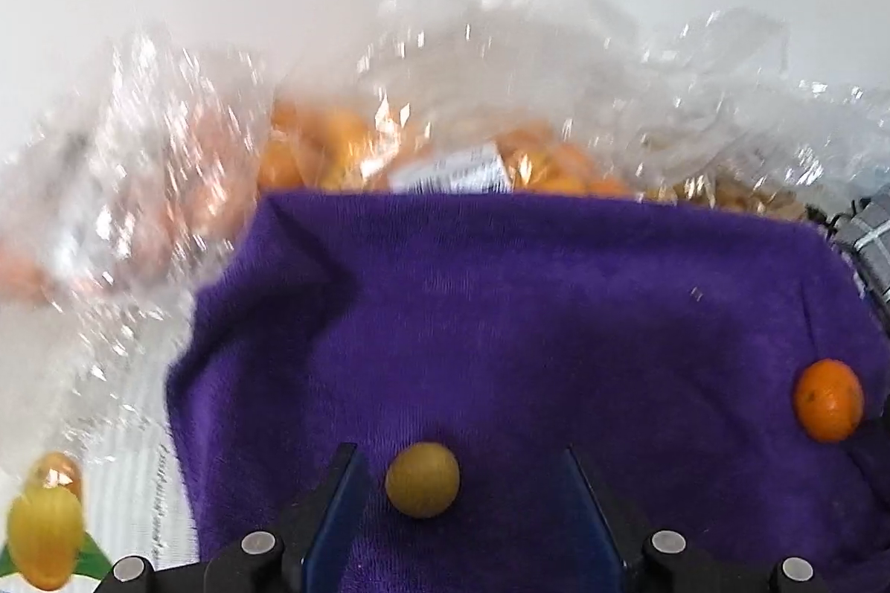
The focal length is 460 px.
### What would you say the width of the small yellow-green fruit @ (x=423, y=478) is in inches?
0.9 inches

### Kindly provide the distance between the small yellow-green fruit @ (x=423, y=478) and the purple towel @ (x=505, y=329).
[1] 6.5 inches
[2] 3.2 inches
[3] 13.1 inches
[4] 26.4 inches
2

